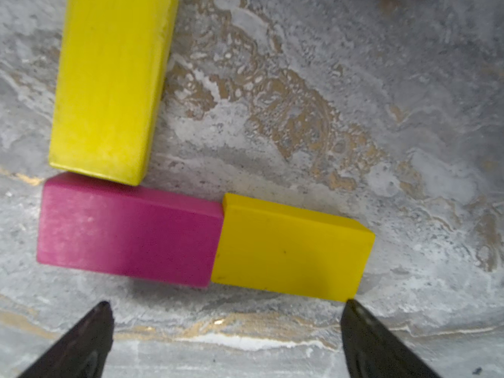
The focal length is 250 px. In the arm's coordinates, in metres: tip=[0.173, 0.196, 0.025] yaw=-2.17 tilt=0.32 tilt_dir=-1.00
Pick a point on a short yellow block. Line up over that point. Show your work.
Short yellow block: pixel (291, 247)
Going straight down, the gripper lands at: (227, 283)
Error right in the image ≈ 0.024 m
Error up in the image ≈ 0.022 m
Image right, in the arm's axes = (cos(yaw), sin(yaw)) = (cos(-2.17), sin(-2.17)) = (-0.564, -0.826)
Image up, in the arm's axes = (-sin(yaw), cos(yaw)) = (0.826, -0.564)
Move = error right · image right + error up · image up = 0.024 · (-0.564, -0.826) + 0.022 · (0.826, -0.564) = (0.005, -0.032) m
Target = tip + move = (0.173, 0.196) + (0.005, -0.032) = (0.178, 0.164) m
Length of the move = √(0.005² + (-0.032)²) = 0.032 m
Lined up to begin with (within 0.02 m)? 0.032 ≥ 0.02, so no
